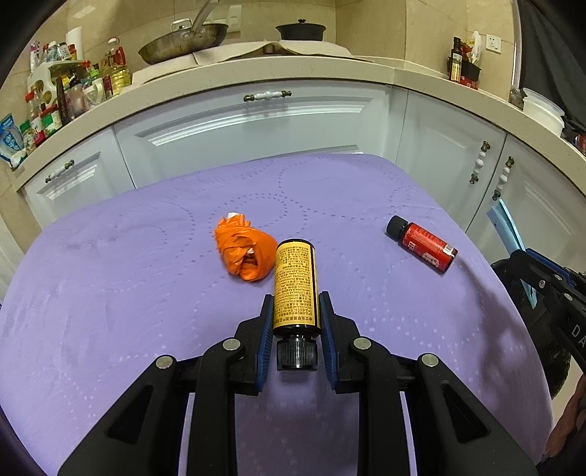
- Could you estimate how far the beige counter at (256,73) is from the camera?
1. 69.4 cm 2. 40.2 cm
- 2
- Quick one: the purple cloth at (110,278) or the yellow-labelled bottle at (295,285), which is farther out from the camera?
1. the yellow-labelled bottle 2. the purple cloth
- 2
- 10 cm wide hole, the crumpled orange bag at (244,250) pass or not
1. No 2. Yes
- 2
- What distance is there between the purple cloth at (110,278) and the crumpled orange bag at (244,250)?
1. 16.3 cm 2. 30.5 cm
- 1
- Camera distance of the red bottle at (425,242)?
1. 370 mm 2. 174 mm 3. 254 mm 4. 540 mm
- 2
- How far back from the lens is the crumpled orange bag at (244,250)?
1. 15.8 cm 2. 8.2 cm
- 1
